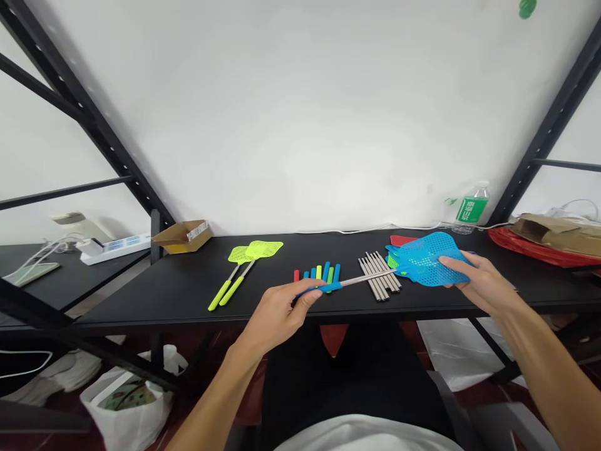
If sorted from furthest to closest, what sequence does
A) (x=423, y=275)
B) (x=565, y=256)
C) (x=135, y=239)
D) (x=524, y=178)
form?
(x=135, y=239), (x=524, y=178), (x=565, y=256), (x=423, y=275)

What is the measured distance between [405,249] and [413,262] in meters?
0.029

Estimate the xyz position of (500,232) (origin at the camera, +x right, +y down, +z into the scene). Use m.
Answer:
(0.612, 0.028, 0.514)

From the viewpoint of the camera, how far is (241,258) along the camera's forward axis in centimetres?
61.8

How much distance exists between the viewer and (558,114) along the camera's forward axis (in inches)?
15.33

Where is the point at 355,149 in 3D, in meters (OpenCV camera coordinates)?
(0.170, -0.310, 0.593)

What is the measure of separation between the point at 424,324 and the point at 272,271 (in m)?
0.986

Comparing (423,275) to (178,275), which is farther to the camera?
(178,275)

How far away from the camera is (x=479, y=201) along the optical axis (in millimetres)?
525

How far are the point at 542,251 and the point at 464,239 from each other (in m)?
0.206

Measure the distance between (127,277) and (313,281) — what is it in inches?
23.34

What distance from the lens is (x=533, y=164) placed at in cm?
47.3

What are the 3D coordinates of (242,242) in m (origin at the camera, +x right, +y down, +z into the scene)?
(-0.194, 0.076, 0.739)

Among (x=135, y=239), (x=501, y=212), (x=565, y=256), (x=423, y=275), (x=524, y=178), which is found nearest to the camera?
(x=423, y=275)

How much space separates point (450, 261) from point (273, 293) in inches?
10.19

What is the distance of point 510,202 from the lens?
558 mm

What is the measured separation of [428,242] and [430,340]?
1.001 metres

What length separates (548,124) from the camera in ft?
1.343

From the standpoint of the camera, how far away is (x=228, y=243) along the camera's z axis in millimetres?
743

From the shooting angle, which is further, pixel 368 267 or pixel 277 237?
pixel 277 237

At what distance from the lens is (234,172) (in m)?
0.698

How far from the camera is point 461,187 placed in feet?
1.916
